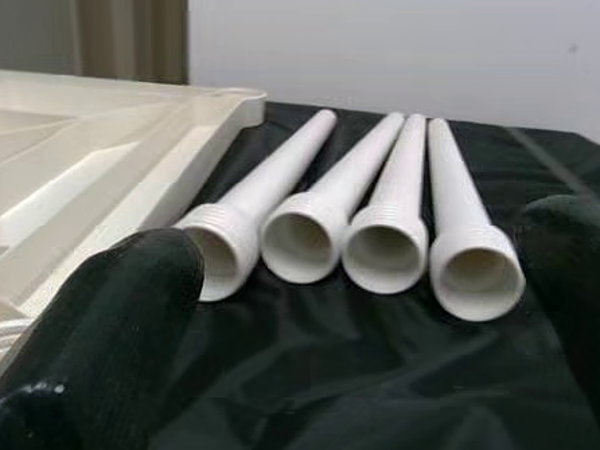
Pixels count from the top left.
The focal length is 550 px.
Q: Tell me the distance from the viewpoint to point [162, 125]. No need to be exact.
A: It's roughly 0.42 metres from the lens.
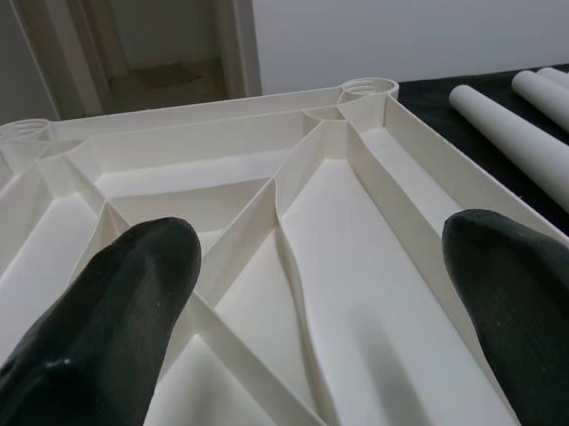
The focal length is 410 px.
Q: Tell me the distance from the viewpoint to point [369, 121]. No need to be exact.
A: It's roughly 0.29 metres from the lens.
